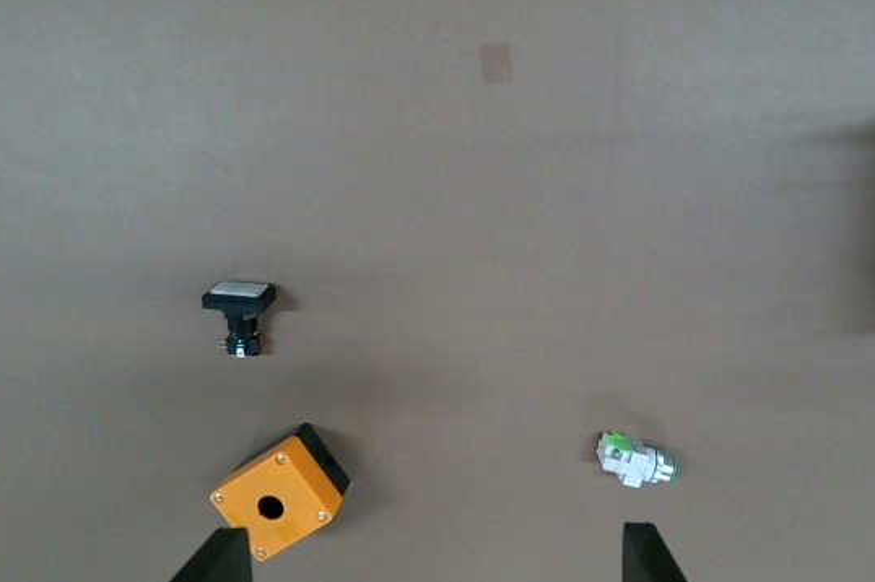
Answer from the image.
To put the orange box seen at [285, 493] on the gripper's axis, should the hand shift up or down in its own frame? Down
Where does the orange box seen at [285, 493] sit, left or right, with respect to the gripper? Left
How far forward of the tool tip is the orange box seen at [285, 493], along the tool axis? 33.0 centimetres
